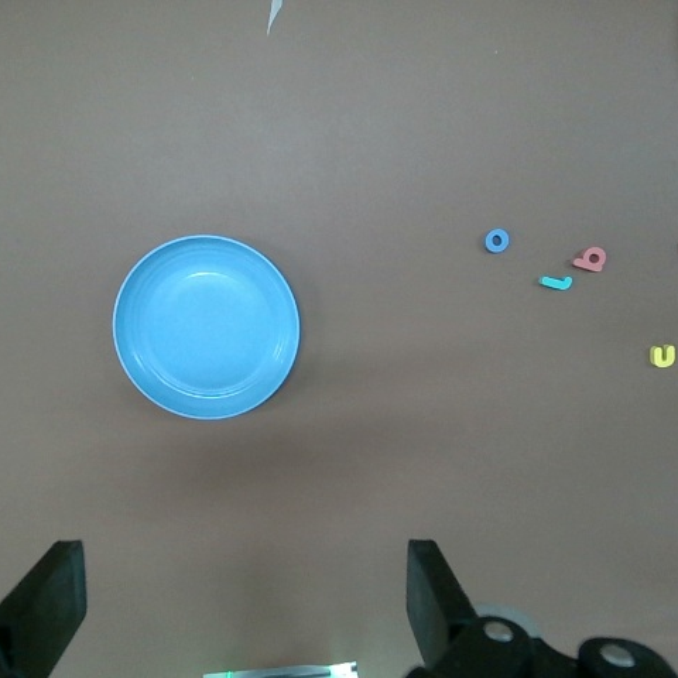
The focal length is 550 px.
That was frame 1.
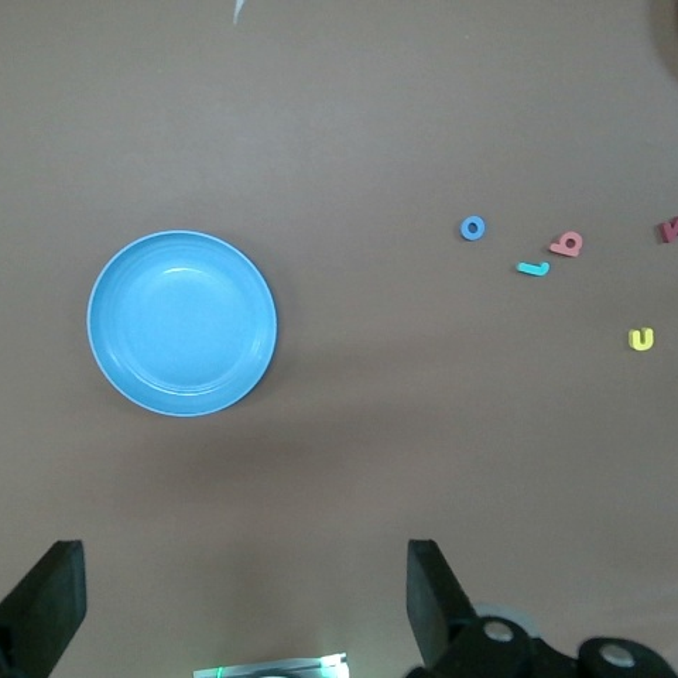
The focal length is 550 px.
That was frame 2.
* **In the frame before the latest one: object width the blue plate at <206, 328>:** 19.9 cm
